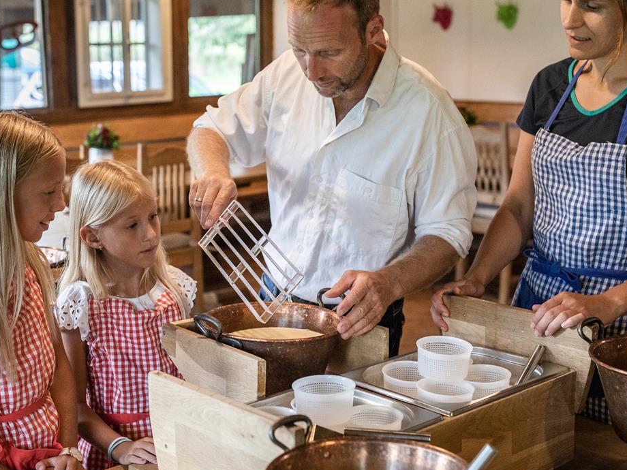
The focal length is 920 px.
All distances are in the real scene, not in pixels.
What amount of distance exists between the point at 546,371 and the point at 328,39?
72 centimetres

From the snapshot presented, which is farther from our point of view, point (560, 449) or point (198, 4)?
point (198, 4)

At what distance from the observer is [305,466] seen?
3.25 feet

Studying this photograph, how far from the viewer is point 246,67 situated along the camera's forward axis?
7.94 metres

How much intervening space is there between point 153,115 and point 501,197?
285 centimetres

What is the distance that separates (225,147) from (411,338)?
9.70ft

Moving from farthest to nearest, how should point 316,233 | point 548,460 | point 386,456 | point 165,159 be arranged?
point 165,159
point 316,233
point 548,460
point 386,456

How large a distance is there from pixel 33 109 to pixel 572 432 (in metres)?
5.82

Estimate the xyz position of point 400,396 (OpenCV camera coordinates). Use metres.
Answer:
(0.12, 0.23, 1.32)

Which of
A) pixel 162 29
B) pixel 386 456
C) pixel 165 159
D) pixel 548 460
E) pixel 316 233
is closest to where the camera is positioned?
pixel 386 456

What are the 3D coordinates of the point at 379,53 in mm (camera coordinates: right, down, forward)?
(138, -378, 1925)

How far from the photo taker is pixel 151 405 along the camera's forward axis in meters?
1.26

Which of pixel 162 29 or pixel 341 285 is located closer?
pixel 341 285

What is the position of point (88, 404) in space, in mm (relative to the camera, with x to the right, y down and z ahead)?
(-453, 341, 1848)

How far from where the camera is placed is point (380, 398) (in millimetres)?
1312

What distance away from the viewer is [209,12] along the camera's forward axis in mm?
7568

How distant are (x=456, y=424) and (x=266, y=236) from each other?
1.75ft

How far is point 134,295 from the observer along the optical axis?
74.6 inches

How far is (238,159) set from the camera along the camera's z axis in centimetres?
220

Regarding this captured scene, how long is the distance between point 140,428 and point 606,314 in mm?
906

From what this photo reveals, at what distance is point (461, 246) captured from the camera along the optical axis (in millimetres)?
1834

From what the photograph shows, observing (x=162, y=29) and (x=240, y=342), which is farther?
(x=162, y=29)

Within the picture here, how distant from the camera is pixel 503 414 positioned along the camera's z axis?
1274 millimetres
